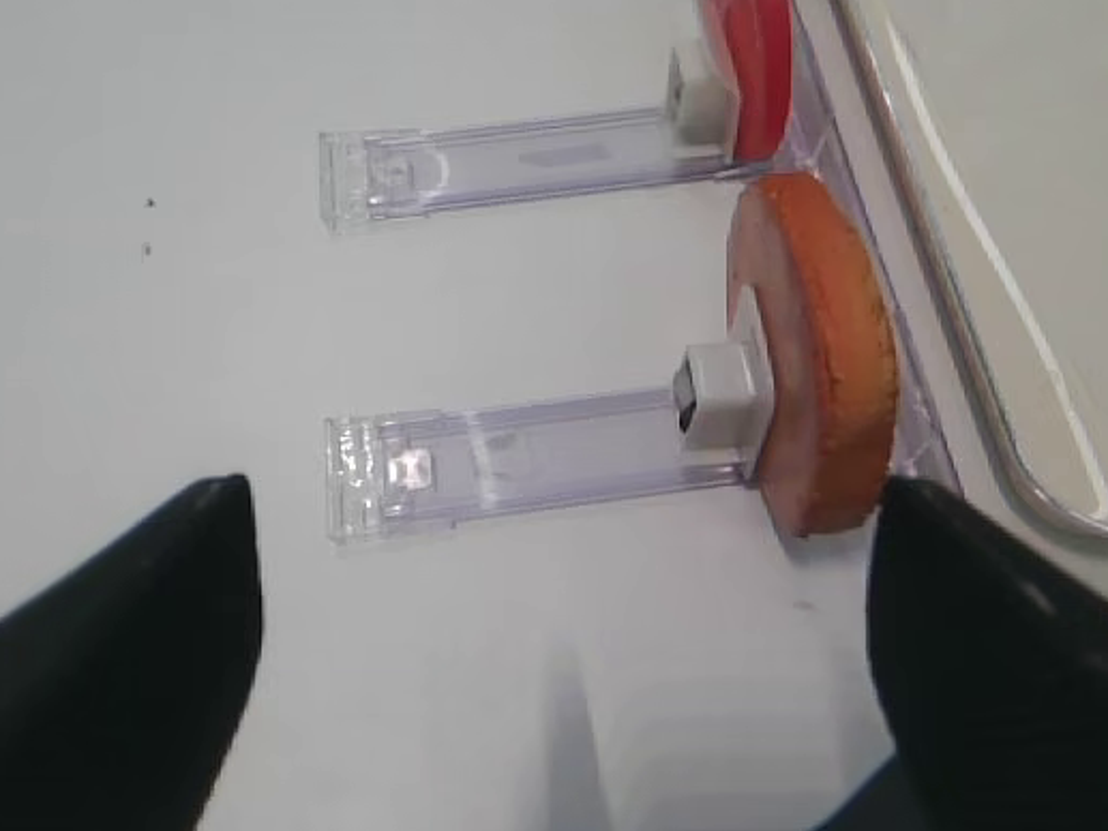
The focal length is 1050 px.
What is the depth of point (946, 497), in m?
0.110
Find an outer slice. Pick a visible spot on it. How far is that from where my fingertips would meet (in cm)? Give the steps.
Where the fingertips would meet: at (563, 516), depth ~ 12.1 cm
Outer slice: at (798, 251), depth ~ 24.9 cm
Forward = object depth - fingertip depth = 24.9 - 12.1 = 12.8 cm
Right of the fingertips ~ 5.7 cm
Down from the fingertips ~ -3.3 cm
Straight-line distance = sqrt(forward**2 + right**2 + down**2) = sqrt(12.8**2 + 5.7**2 + (-3.3)**2) = 14.4 cm
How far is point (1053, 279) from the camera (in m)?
0.354
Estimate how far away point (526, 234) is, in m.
0.368
